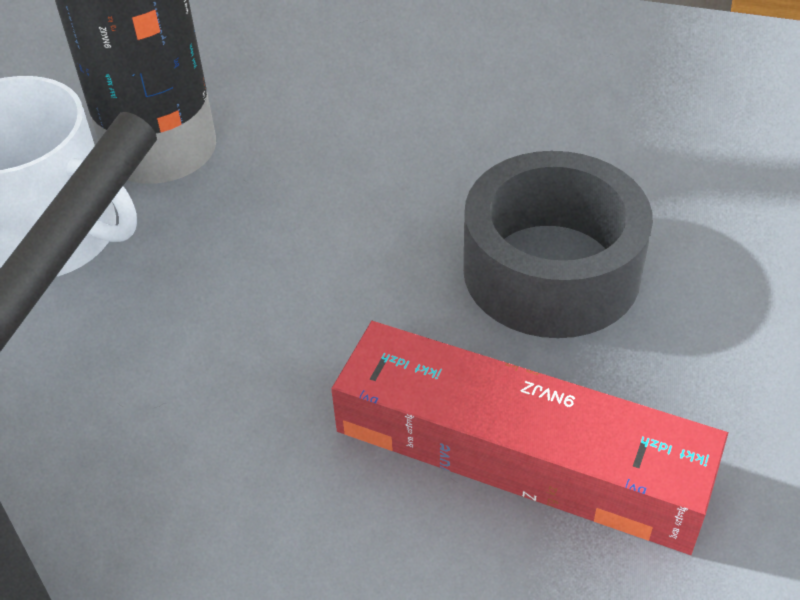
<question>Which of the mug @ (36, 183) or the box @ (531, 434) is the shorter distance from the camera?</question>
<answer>the box</answer>
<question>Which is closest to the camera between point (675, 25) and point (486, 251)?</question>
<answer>point (486, 251)</answer>
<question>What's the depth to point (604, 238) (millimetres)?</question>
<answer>646 millimeters</answer>
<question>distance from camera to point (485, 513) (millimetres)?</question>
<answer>531 millimeters</answer>
